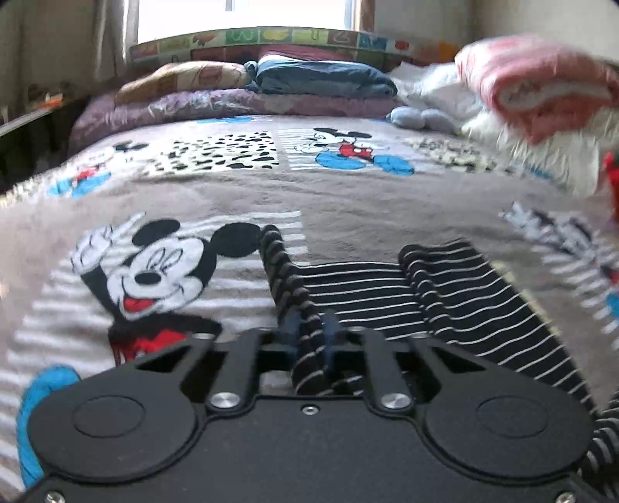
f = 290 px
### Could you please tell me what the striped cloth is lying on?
The striped cloth is lying on the bed.

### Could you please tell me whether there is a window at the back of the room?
Yes, there is.

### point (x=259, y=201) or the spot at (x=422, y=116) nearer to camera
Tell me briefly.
Point (x=259, y=201) is closer to the camera.

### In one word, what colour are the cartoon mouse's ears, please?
Black

